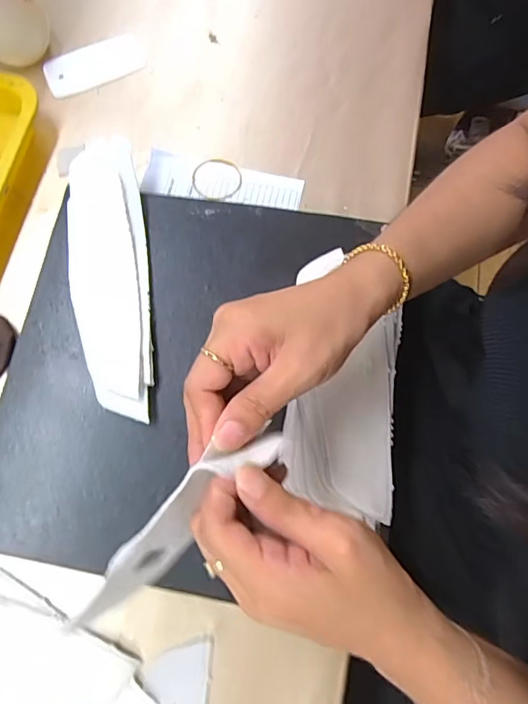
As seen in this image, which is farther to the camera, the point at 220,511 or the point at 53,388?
the point at 53,388

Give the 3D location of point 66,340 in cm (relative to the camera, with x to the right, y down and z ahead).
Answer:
(-16.1, -1.0, 39.1)

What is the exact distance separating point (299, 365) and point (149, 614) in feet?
0.783

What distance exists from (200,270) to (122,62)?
25.6cm

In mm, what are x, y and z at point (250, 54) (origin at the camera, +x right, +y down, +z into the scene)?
(-15, -319, 492)

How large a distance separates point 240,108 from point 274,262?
0.598 feet

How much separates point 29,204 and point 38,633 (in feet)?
1.132

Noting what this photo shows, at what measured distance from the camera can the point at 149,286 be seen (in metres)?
0.397

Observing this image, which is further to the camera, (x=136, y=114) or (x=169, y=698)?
(x=136, y=114)

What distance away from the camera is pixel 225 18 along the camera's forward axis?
49.3 cm

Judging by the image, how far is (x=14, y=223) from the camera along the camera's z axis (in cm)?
43.1

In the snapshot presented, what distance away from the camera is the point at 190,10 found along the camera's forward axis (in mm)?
492

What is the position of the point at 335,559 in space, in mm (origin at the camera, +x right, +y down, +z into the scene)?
(31, 91, 240)

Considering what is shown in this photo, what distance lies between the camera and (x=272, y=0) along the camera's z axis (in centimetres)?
50.8

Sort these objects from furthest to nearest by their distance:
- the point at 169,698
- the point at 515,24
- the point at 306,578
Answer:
the point at 515,24 > the point at 169,698 > the point at 306,578

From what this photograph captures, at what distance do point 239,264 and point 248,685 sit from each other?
0.308 m

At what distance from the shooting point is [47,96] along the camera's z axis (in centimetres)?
46.2

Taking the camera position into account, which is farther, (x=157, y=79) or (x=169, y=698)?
(x=157, y=79)

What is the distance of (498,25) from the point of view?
60.9 centimetres

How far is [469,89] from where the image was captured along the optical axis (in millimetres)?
685

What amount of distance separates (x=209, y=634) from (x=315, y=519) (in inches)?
7.44

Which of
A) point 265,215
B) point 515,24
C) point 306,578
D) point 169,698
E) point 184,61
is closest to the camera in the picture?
point 306,578

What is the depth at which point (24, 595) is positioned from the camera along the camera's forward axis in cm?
36.9
